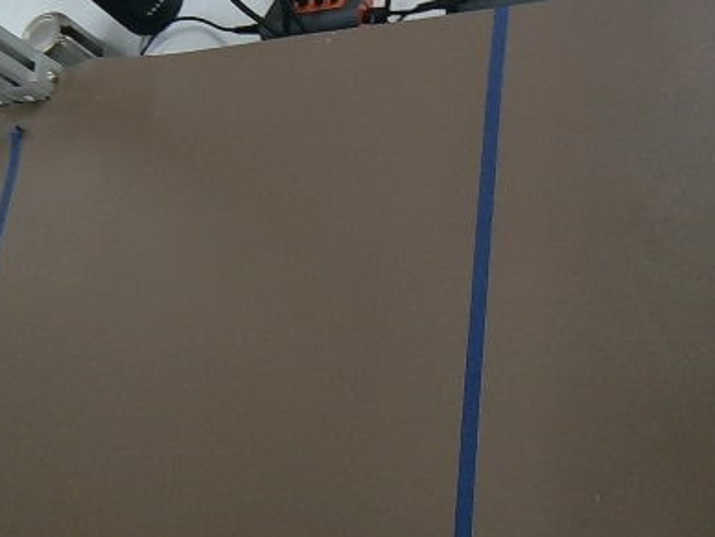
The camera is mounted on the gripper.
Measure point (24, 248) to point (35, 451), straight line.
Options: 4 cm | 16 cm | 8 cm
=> 16 cm
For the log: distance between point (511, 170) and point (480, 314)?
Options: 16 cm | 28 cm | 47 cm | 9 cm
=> 9 cm
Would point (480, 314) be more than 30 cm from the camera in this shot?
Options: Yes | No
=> Yes
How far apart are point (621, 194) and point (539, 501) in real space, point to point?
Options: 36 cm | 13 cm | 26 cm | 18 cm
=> 18 cm
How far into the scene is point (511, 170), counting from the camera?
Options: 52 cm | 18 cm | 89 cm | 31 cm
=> 52 cm
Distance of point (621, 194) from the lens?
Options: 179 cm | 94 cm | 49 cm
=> 49 cm
